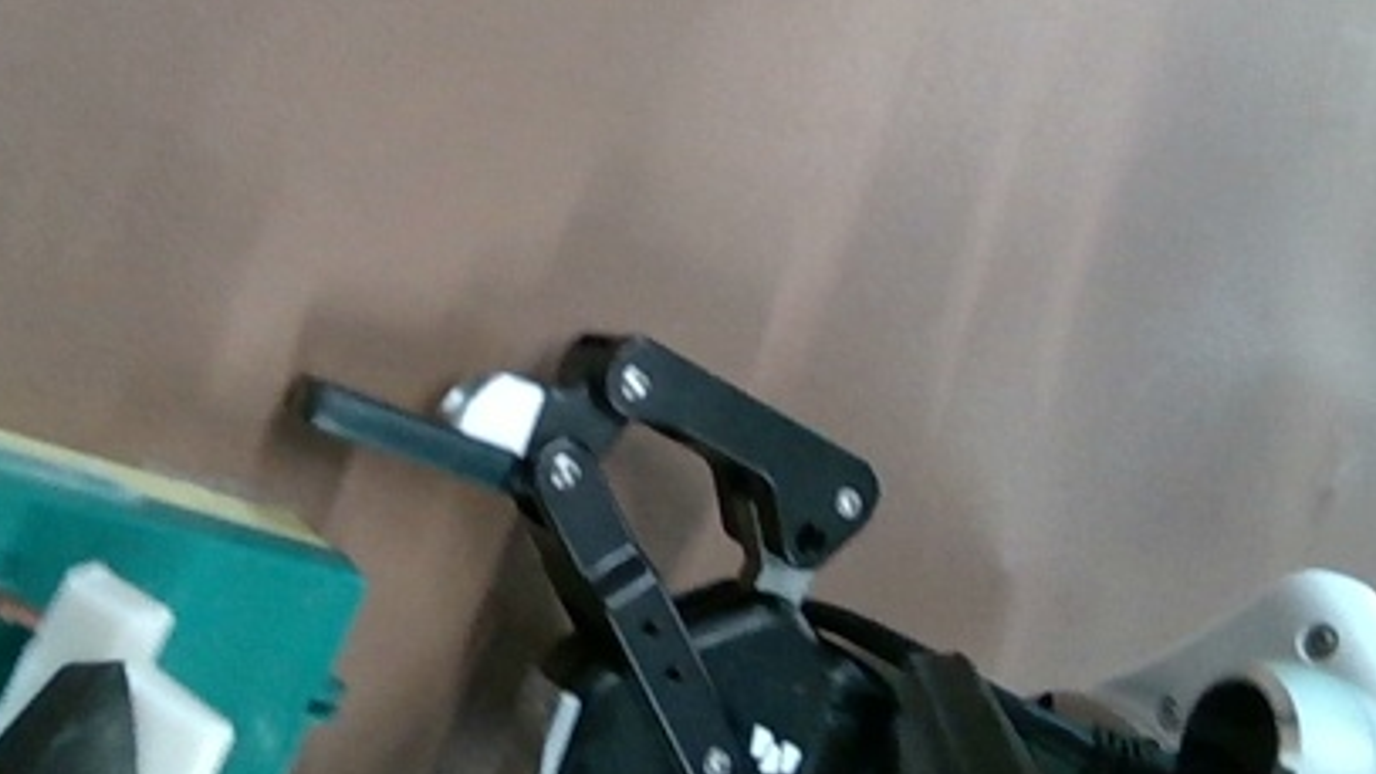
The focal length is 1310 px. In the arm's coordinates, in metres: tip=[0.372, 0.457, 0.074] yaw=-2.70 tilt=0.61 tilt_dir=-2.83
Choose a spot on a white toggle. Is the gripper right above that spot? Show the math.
White toggle: at (177, 755)
Where the gripper would land: (280, 482)
Gap right in the image ≈ -0.038 m
Gap up in the image ≈ -0.004 m
Image right, in the arm's axes = (cos(yaw), sin(yaw)) = (cos(-2.70), sin(-2.70)) = (-0.904, -0.427)
Image up, in the arm's axes = (-sin(yaw), cos(yaw)) = (0.427, -0.904)
Move = gap right × image right + gap up × image up = -0.038 × (-0.904, -0.427) + (-0.004) × (0.427, -0.904) = (0.033, 0.020) m
Goal = tip + move = (0.372, 0.457) + (0.033, 0.020) = (0.405, 0.477) m
Length of the move = √(0.033² + 0.020²) = 0.039 m
Lined up (within 0.02 m)? 0.039 ≥ 0.02, so no
